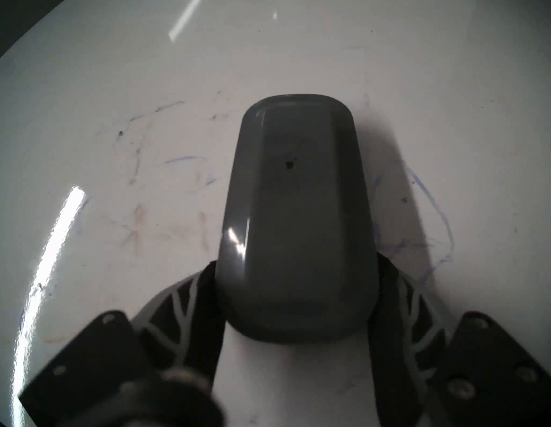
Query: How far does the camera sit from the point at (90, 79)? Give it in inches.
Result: About 9.0 inches
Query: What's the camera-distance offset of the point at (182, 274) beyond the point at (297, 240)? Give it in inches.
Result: About 1.2 inches
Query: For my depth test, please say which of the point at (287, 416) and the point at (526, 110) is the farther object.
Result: The point at (526, 110)
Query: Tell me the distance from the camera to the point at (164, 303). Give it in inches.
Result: About 3.3 inches
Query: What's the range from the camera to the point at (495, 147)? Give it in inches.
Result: About 5.4 inches
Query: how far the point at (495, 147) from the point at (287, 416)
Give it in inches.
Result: About 7.2 inches
